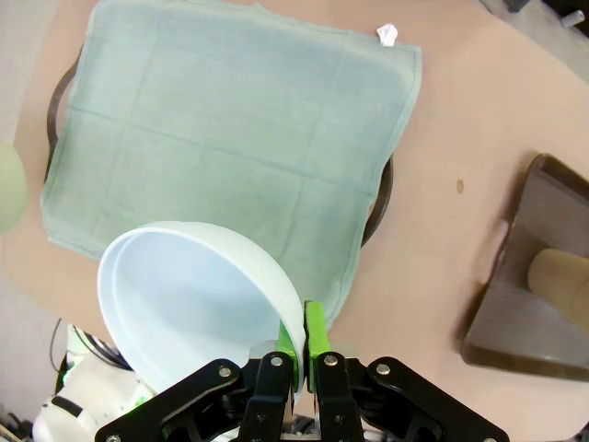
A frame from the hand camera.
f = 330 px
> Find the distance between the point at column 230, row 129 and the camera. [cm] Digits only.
34.6
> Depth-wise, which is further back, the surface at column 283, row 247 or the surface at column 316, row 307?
surface at column 283, row 247
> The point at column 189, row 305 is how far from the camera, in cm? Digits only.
15.9
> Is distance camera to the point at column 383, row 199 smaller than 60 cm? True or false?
true
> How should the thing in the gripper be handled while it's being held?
Keep a firm, gentle hold on its rim so it doesn't slip or tip further.
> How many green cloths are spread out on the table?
just one
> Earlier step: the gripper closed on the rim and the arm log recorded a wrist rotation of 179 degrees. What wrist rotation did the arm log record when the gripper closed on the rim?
179 degrees
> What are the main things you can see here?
bowl, green cloth, brown tray, tan cylinder, table, gripper
